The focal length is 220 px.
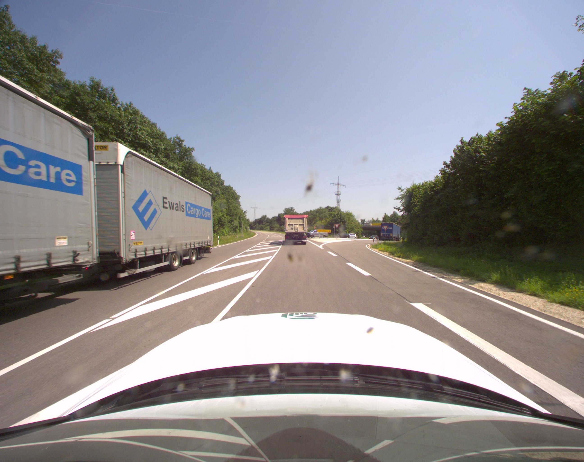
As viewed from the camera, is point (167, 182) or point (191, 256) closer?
point (167, 182)

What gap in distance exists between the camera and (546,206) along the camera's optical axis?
8828mm

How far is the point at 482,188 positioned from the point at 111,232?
1720cm

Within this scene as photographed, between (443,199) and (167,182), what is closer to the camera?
(167,182)

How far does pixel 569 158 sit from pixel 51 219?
47.5 ft

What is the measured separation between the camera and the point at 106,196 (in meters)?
5.48

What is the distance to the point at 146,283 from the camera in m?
6.53

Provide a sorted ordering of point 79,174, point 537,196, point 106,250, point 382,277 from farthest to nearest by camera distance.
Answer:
point 537,196 → point 382,277 → point 106,250 → point 79,174

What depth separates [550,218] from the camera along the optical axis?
28.6 ft

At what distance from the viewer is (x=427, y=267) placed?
9.36 meters

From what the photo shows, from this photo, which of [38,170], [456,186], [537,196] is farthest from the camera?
[456,186]

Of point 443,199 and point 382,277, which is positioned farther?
point 443,199

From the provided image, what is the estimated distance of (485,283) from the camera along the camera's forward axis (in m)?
6.44

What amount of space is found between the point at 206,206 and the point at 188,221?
269 centimetres

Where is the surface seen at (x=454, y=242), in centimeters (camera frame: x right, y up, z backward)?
(1178, -94, -1624)

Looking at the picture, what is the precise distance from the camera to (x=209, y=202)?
1318cm

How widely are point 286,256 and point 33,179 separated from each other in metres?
10.7

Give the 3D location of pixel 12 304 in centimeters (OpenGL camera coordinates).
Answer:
(-465, -120, -358)

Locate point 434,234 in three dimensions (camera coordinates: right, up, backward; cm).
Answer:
(1181, -38, -1868)

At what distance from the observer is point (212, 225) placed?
1351cm

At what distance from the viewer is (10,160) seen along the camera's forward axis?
11.5 ft

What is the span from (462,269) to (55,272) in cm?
1188

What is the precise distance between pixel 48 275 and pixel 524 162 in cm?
1614
